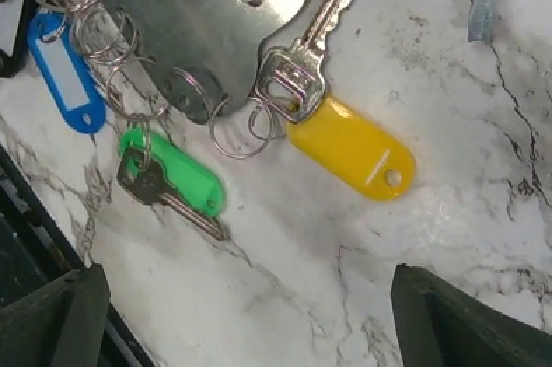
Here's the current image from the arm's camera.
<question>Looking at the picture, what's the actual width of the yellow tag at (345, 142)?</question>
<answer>about 0.022 m</answer>
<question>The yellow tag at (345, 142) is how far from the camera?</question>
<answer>about 0.187 m</answer>
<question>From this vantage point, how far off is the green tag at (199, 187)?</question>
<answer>about 0.217 m</answer>
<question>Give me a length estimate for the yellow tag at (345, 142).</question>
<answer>about 0.040 m</answer>
